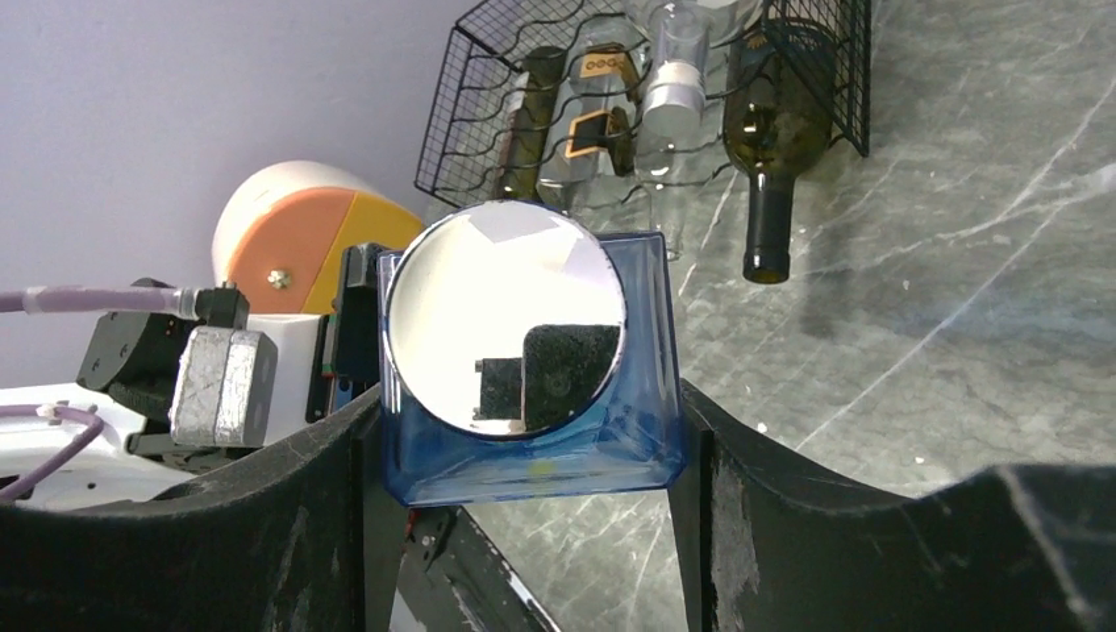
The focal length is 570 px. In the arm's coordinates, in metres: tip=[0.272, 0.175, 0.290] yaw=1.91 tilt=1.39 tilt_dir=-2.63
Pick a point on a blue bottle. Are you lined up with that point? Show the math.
Blue bottle: pixel (613, 453)
Spot straight below the gripper: (887, 500)
Error right in the image ≈ 0.032 m, ignoring height (the point only appears left of the landing spot because of the viewpoint)
Error up in the image ≈ -0.025 m, ignoring height (the point only appears above the landing spot because of the viewpoint)
Image right, in the arm's axes = (cos(yaw), sin(yaw)) = (cos(1.91), sin(1.91)) = (-0.333, 0.943)
Image up, in the arm's axes = (-sin(yaw), cos(yaw)) = (-0.943, -0.333)
Move = error right · image right + error up · image up = 0.032 · (-0.333, 0.943) + (-0.025) · (-0.943, -0.333) = (0.013, 0.039) m
Goal = tip + move = (0.272, 0.175) + (0.013, 0.039) = (0.285, 0.214) m
Distance to move = √(0.013² + 0.039²) = 0.041 m
Lined up (within 0.02 m)? 0.041 ≥ 0.02, so no
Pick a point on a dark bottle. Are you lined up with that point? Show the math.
Dark bottle: pixel (777, 117)
Spot straight below the gripper: (887, 500)
Error right in the image ≈ 0.007 m, ignoring height (the point only appears left of the landing spot because of the viewpoint)
Error up in the image ≈ 0.237 m
Image right, in the arm's axes = (cos(yaw), sin(yaw)) = (cos(1.91), sin(1.91)) = (-0.333, 0.943)
Image up, in the arm's axes = (-sin(yaw), cos(yaw)) = (-0.943, -0.333)
Move = error right · image right + error up · image up = 0.007 · (-0.333, 0.943) + 0.237 · (-0.943, -0.333) = (-0.226, -0.072) m
Goal = tip + move = (0.272, 0.175) + (-0.226, -0.072) = (0.046, 0.103) m
Distance to move = √((-0.226)² + (-0.072)²) = 0.237 m
Lined up (within 0.02 m)? 0.237 ≥ 0.02, so no
